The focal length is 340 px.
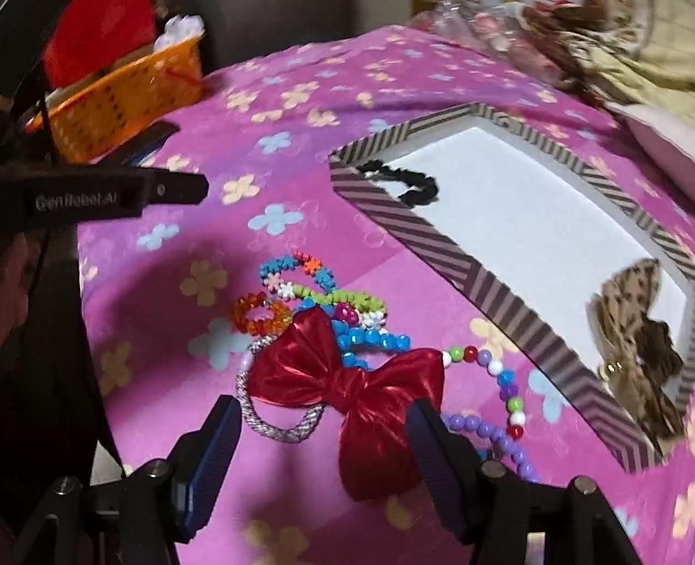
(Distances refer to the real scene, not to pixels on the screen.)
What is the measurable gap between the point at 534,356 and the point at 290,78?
0.558 meters

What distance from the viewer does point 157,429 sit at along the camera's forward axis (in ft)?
0.544

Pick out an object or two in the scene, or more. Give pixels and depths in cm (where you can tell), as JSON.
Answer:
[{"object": "spotted bow", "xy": [630, 336]}, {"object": "striped tray", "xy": [445, 266], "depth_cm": 21.7}, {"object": "pink flowered bedspread", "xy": [239, 488], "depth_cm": 14.8}, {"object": "purple-and-mixed bead string", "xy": [505, 385]}, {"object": "silvery braided ring", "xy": [277, 423]}, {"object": "black scrunchie", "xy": [410, 179], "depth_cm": 28.0}]

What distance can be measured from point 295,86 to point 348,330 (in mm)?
459

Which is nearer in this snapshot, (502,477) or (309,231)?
(502,477)

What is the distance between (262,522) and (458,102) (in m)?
0.482

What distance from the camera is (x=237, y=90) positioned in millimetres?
485

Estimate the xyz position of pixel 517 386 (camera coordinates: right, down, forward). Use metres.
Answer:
(0.102, 0.058, 0.172)

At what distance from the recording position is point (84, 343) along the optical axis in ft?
0.689

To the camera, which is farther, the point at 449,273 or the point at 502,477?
the point at 449,273

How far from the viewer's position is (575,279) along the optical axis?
225mm

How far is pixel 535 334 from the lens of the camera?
0.561 feet

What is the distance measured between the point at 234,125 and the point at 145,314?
0.924 ft

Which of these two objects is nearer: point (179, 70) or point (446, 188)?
point (446, 188)

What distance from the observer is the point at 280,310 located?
210 millimetres

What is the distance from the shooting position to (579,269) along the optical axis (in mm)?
230

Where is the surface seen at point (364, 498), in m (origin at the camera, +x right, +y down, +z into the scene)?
(0.010, 0.109, 0.144)

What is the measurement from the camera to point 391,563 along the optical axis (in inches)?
4.84
